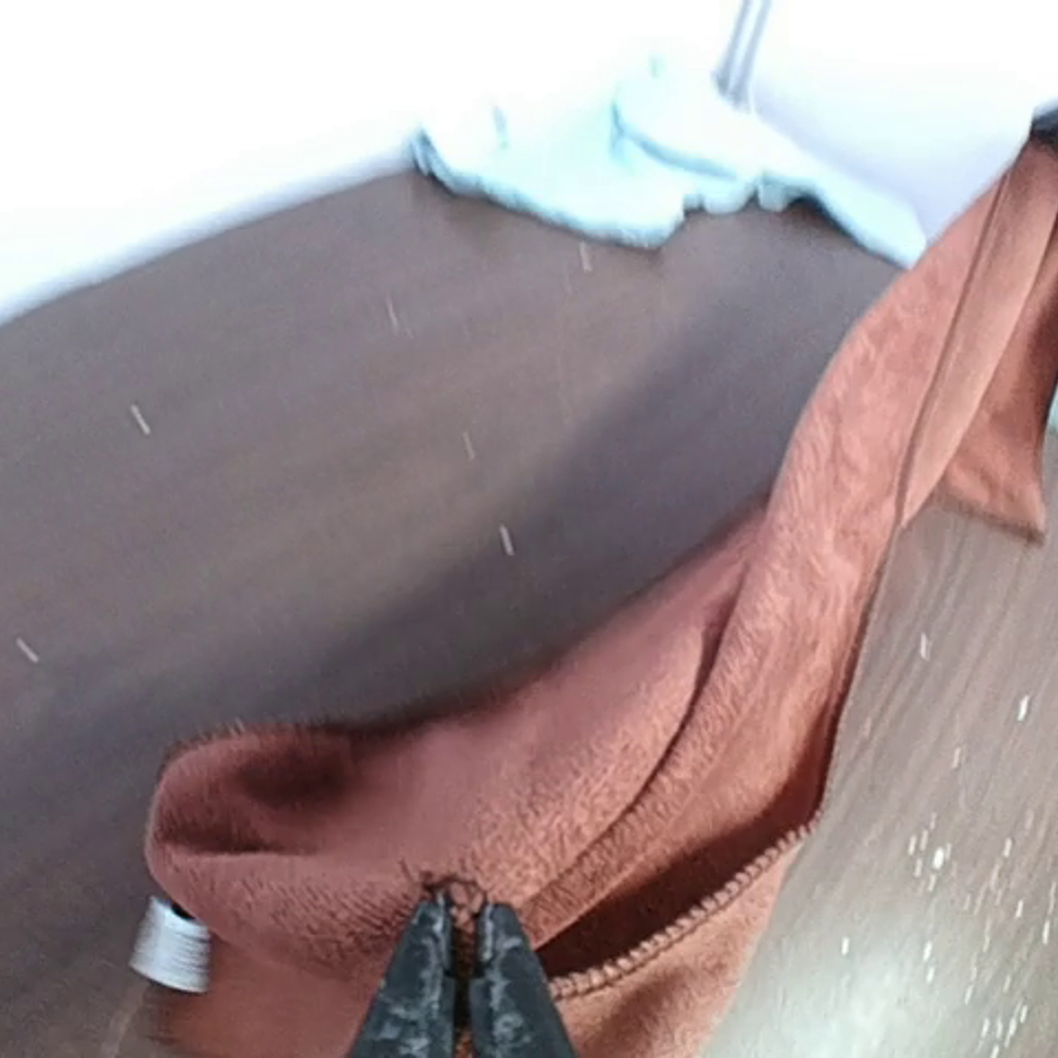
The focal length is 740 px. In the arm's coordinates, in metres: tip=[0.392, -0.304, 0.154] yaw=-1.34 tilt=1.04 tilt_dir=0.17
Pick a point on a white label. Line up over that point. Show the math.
White label: at (168, 953)
Spot straight below the gripper: (414, 975)
Error right in the picture ≈ -0.081 m
Error up in the picture ≈ 0.000 m
Picture right, in the arm's axes = (cos(yaw), sin(yaw)) = (cos(-1.34), sin(-1.34)) = (0.229, -0.973)
Picture up, in the arm's axes = (-sin(yaw), cos(yaw)) = (0.973, 0.229)
Move = error right × picture right + error up × picture up = -0.081 × (0.229, -0.973) + 0.000 × (0.973, 0.229) = (-0.019, 0.079) m
New position = tip + move = (0.392, -0.304) + (-0.019, 0.079) = (0.373, -0.225) m
Distance to move = √((-0.019)² + 0.079²) = 0.081 m
Lined up to begin with (within 0.02 m)? 0.081 ≥ 0.02, so no
